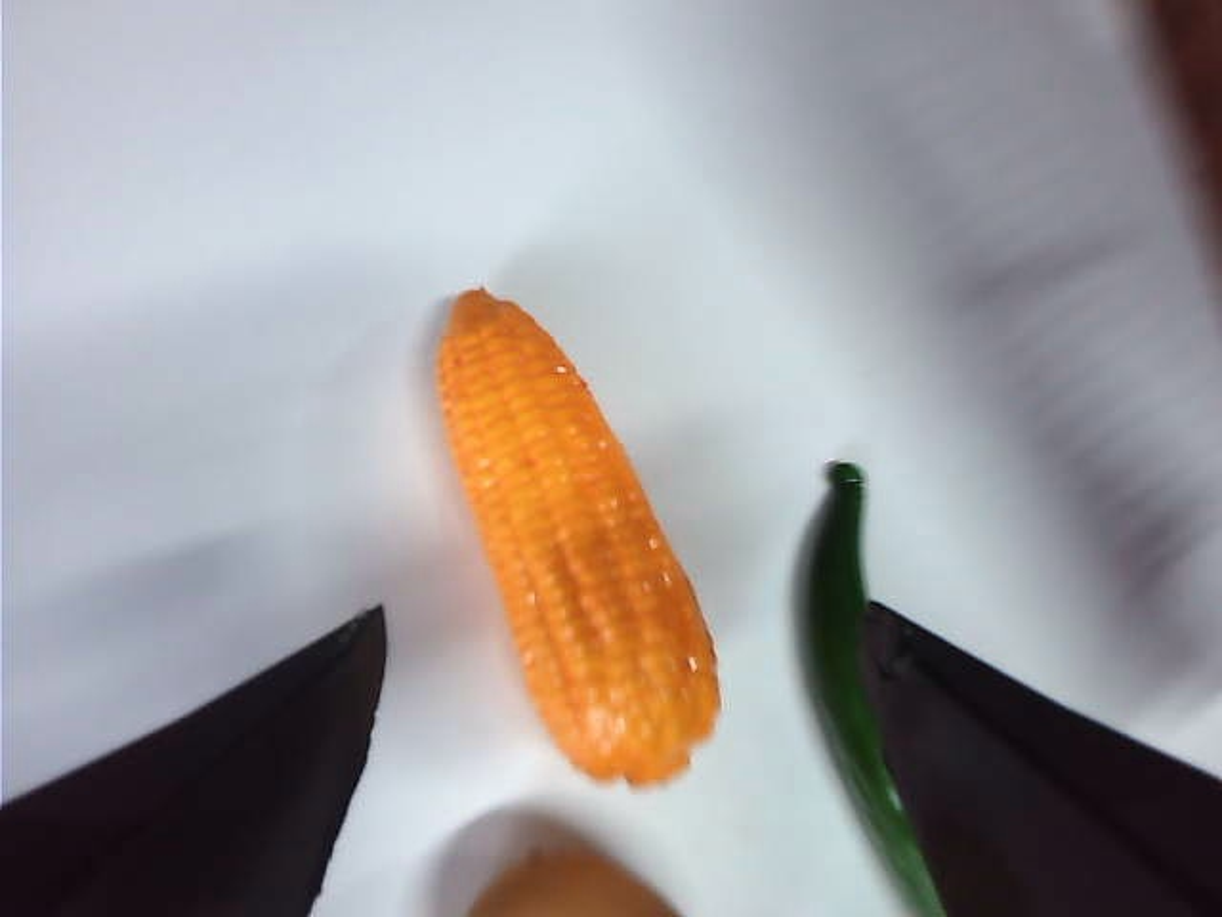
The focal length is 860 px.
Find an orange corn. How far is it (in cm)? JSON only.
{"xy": [613, 640], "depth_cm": 19.7}
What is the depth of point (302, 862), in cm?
10.3
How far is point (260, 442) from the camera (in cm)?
25.0
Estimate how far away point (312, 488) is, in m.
0.25
